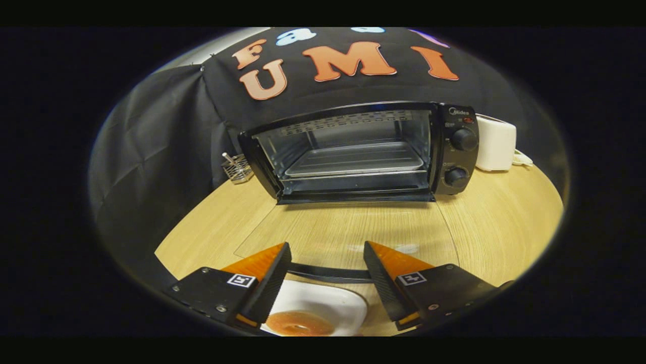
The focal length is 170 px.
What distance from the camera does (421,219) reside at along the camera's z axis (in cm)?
21.6

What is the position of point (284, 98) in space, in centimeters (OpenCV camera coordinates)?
(-20.7, -49.9, 67.2)

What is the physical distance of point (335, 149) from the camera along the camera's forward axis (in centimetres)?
41.9

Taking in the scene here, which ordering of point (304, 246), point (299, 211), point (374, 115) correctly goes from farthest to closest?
point (299, 211) → point (304, 246) → point (374, 115)

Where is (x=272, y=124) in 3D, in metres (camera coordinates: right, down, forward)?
(-0.085, -0.114, 0.228)

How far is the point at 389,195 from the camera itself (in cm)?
25.0

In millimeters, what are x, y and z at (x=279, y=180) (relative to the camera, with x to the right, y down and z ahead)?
(-92, -19, 310)

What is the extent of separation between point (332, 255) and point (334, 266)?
0.021 metres

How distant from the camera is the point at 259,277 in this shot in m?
0.084

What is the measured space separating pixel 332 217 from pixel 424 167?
0.175m

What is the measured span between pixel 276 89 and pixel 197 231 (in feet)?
2.517

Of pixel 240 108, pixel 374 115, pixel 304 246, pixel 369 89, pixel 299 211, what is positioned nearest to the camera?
pixel 374 115

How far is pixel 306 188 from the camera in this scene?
31.2 cm

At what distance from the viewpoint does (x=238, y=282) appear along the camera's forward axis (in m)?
0.067

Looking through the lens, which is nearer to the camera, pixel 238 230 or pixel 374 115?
pixel 374 115

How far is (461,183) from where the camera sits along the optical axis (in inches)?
7.09

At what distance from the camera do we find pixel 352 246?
217 millimetres

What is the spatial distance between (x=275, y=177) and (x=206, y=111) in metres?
1.004

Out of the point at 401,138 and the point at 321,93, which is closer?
the point at 401,138

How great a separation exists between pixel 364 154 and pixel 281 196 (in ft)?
0.646

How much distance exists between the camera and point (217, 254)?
25.8 centimetres

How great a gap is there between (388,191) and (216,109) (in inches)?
46.38

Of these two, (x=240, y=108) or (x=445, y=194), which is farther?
(x=240, y=108)
